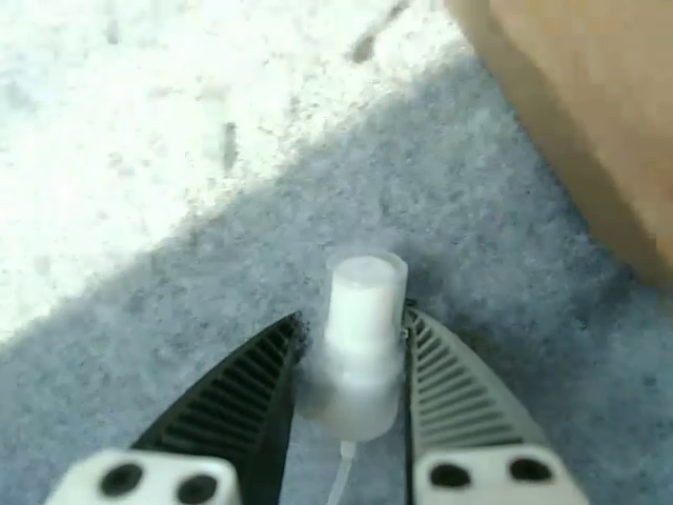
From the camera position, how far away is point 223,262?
0.13m

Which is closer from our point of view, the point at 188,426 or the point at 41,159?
the point at 188,426

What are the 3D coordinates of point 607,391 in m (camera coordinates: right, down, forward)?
(0.077, 0.039, 0.134)

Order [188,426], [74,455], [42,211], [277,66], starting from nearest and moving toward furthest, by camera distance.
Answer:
[188,426], [277,66], [42,211], [74,455]

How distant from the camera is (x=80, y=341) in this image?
0.14 m

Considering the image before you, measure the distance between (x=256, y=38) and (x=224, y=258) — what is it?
56 mm

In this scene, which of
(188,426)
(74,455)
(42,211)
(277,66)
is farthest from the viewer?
(74,455)

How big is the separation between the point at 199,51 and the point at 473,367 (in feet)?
0.31

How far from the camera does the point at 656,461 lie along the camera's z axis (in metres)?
0.14

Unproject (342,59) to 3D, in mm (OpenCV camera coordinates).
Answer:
(1, -44, 107)

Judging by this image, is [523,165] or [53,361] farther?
[53,361]

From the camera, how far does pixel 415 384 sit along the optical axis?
0.10 m

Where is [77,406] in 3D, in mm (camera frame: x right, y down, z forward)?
(-84, 50, 155)

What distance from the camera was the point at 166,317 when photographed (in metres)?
0.14

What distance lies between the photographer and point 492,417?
0.09m

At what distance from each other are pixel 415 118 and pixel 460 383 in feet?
0.20

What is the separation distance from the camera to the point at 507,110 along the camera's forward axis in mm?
108

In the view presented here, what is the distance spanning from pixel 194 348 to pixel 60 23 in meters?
0.09

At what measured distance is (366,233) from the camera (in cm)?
12.3

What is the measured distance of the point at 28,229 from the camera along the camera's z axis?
13.2 cm

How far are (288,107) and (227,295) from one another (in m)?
0.06

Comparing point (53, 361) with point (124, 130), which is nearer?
point (124, 130)

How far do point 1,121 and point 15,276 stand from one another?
0.04m
